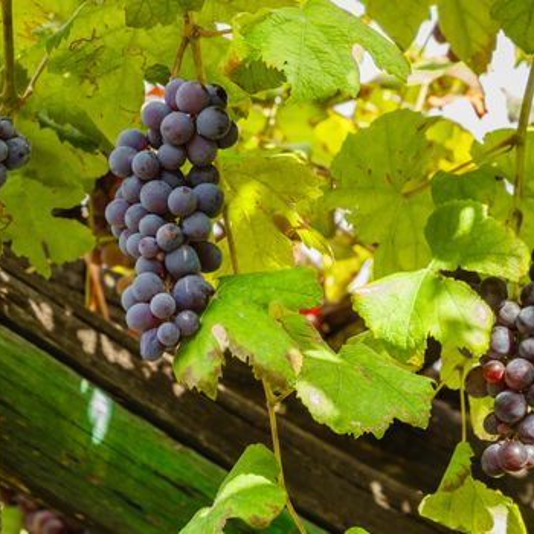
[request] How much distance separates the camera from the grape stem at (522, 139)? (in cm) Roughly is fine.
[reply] 126 cm.
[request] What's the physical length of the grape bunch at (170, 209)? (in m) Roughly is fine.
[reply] 0.16 m.
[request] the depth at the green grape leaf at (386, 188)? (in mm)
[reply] 1327 mm.
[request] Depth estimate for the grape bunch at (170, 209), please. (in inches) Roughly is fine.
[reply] 40 in.
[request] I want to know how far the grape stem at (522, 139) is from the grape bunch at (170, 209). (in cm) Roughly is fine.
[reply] 34 cm.
